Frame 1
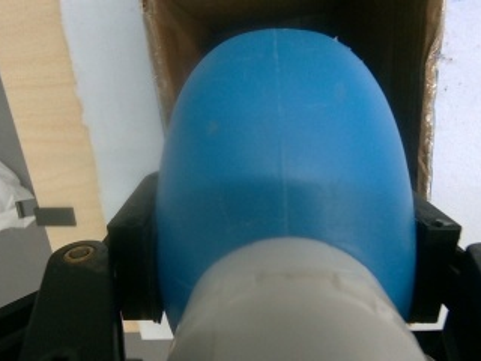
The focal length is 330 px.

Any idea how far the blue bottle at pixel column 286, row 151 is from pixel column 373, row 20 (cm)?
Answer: 12.6 cm.
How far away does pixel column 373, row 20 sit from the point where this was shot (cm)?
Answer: 15.8 cm.
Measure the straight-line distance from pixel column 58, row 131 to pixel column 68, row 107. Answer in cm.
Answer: 2.8 cm.
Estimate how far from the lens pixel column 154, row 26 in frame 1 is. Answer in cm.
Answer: 11.4 cm.
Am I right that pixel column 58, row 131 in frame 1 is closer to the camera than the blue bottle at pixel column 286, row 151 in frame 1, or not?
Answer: No.
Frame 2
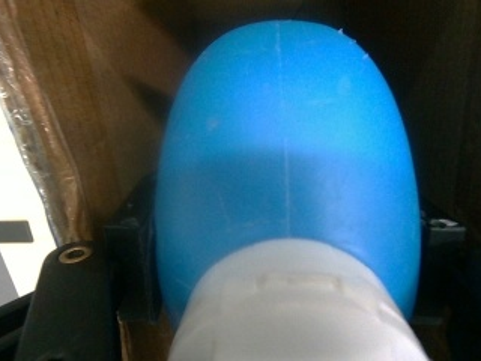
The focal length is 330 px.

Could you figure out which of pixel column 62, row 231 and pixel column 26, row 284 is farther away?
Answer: Pixel column 26, row 284.
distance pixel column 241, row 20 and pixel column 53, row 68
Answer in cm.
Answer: 15.3 cm.
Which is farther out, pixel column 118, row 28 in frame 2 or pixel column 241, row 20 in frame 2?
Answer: Pixel column 241, row 20 in frame 2.
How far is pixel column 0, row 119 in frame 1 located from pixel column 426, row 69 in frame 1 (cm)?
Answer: 122.8 cm.
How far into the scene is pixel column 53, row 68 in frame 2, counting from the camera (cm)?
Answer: 6.7 cm.
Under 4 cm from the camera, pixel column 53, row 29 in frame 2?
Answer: No.
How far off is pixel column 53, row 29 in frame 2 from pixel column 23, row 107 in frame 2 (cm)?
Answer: 2.0 cm.
